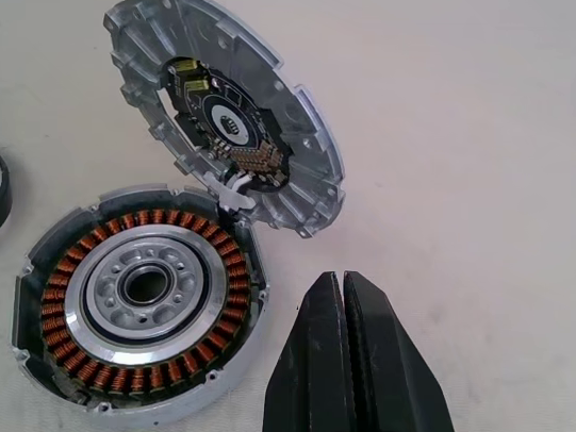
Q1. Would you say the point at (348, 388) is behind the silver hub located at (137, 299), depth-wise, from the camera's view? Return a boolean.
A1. false

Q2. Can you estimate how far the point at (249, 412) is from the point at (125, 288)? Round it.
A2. Somewhere around 7 centimetres.

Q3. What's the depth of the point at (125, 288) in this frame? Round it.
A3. Roughly 16 centimetres from the viewpoint.

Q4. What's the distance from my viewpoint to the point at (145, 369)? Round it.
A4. Around 14 centimetres.

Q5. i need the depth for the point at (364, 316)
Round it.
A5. Roughly 8 centimetres from the viewpoint.

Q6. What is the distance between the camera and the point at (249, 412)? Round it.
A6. Roughly 16 centimetres.

